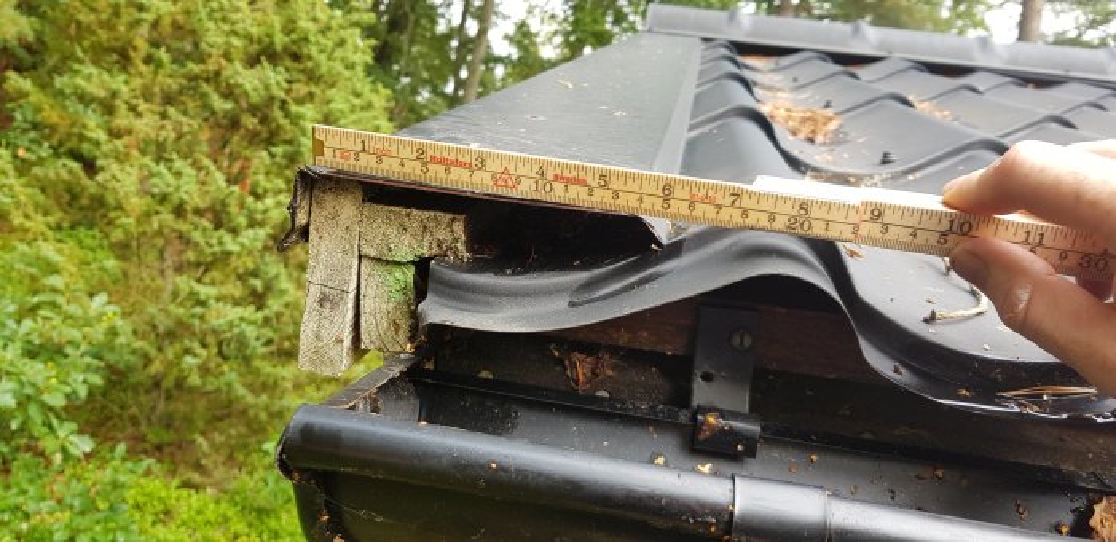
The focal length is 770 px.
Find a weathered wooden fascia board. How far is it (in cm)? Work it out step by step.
Location: (332, 279)
Edge pixels: (326, 373), (337, 180)
Apparent span = sqrt((337 - 326)**2 + (373 - 180)**2) = 193 px
Actual span ~ 8.6 cm
Distance = focal length * actual span / apparent span = 770 * 8.6 / 193 = 34.3 cm
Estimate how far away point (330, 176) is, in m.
0.33
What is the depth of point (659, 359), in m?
0.35
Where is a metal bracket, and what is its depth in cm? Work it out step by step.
Location: (724, 383)
Edge pixels: (723, 308), (724, 453)
Apparent span = sqrt((724 - 723)**2 + (453 - 308)**2) = 145 px
Actual span ~ 6.1 cm
Distance = focal length * actual span / apparent span = 770 * 6.1 / 145 = 32.4 cm
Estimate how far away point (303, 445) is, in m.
0.28
